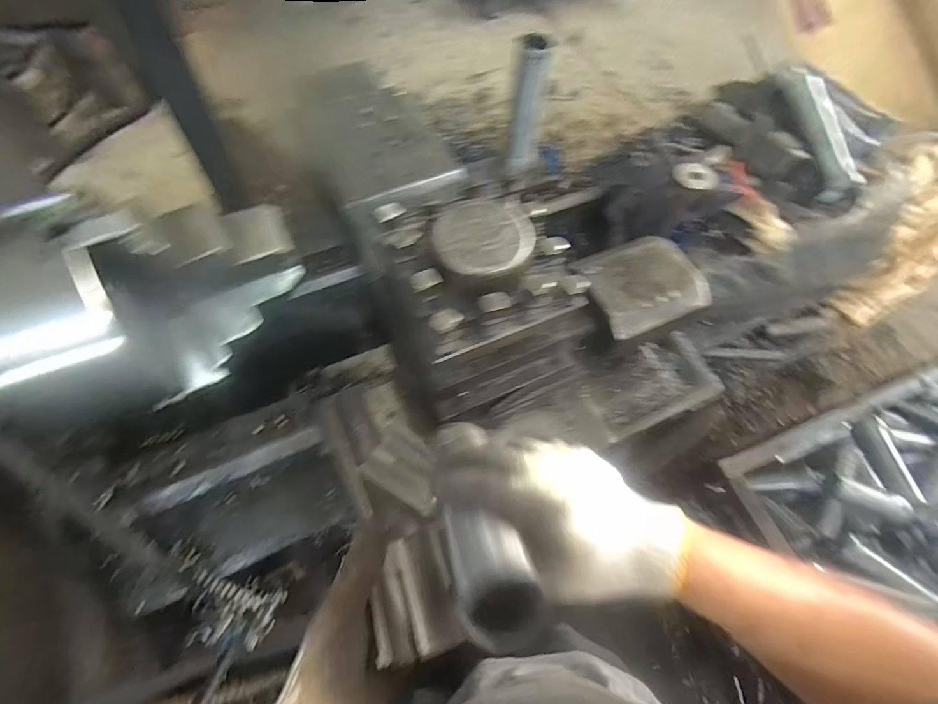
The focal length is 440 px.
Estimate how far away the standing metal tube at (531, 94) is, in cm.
65.4
